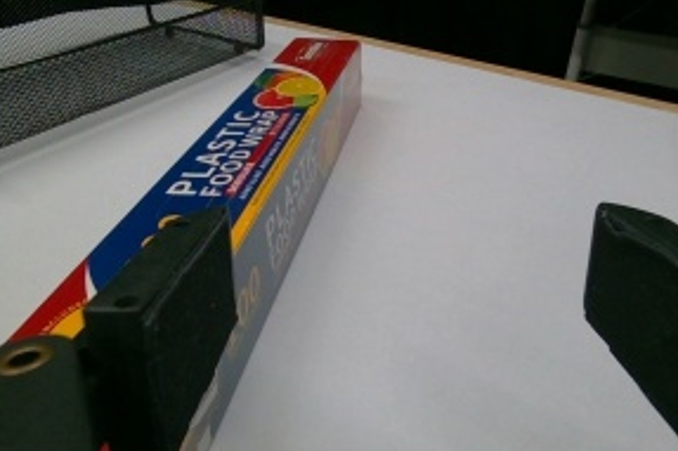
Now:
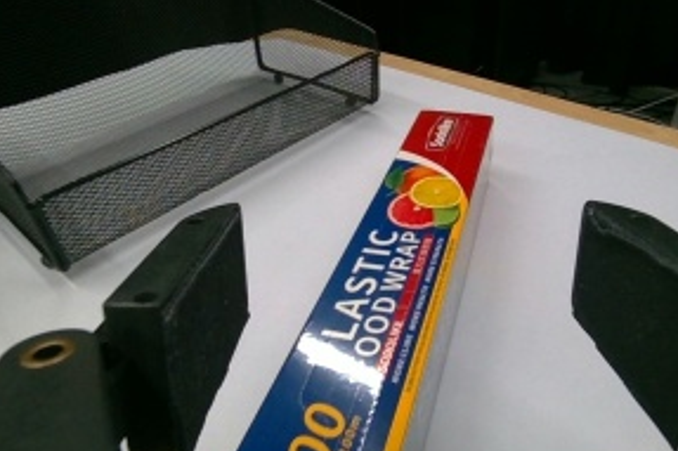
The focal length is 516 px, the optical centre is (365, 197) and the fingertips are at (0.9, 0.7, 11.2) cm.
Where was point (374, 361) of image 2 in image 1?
[226, 186]
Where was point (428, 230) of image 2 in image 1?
[287, 109]
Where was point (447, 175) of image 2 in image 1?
[310, 76]
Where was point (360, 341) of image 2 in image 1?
[215, 177]
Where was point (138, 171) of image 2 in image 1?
[12, 82]
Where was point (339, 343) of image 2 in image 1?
[196, 180]
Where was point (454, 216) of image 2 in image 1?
[312, 101]
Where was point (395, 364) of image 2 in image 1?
[243, 188]
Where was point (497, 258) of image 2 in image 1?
[363, 158]
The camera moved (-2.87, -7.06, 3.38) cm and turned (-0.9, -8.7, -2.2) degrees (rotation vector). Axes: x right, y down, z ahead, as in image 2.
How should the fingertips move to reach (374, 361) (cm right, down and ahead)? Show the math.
Same point in image 1: (226, 186)
Lens distortion: small
With the camera's turn undone = (226, 186) rotated by (0.9, 8.7, 2.2) degrees = (308, 175)
Shift in y = 175 - 361 = -186 px
Pixels from centre = 175 - 197 = -22 px
Depth = (focal length * move down - pixels from centre * move ahead) / shift = (516 * (-7.06) - (-22) * 3.38) / (-186) = (-3642.96 - (-74.36)) / (-186) = -3568.6 / (-186) = 19.2 cm
Right of the camera = (x - centre x) * depth / focal length = (374 - 365) * 19.2 / 516 = 0.3 cm
Down from the camera = (y - centre y) * depth / focal length = (361 - 197) * 19.2 / 516 = 6.1 cm
Offset = (right, down, depth) - fingertips = (0.3, 6.1, 19.2) - (0.9, 0.7, 11.2) = (-0.6, 5.4, 8.0) cm
Would the fingertips close on that exact spot? no
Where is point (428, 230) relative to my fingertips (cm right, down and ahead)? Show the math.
Same point in image 1: (287, 109)
Lens distortion: small
With the camera's turn undone = (287, 109) rotated by (0.9, 8.7, 2.2) degrees = (369, 100)
Shift in y = 100 - 230 = -130 px
Pixels from centre = 100 - 197 = -97 px
Depth = (focal length * move down - pixels from centre * move ahead) / shift = (516 * (-7.06) - (-97) * 3.38) / (-130) = (-3642.96 - (-327.86)) / (-130) = -3315.1 / (-130) = 25.5 cm
Right of the camera = (x - centre x) * depth / focal length = (428 - 365) * 25.5 / 516 = 3.1 cm
Down from the camera = (y - centre y) * depth / focal length = (230 - 197) * 25.5 / 516 = 1.6 cm
Offset = (right, down, depth) - fingertips = (3.1, 1.6, 25.5) - (0.9, 0.7, 11.2) = (2.2, 0.9, 14.3) cm
Would the fingertips close on that exact spot? no
